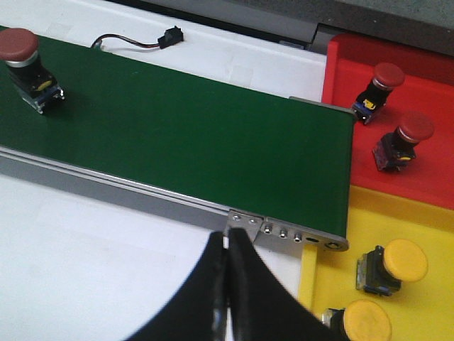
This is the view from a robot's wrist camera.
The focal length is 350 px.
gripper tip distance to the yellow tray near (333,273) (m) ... 0.29
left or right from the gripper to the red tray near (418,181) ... right
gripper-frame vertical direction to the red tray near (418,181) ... down
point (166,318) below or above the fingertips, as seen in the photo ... below
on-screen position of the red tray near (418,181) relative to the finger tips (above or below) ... above
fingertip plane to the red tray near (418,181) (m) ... 0.30
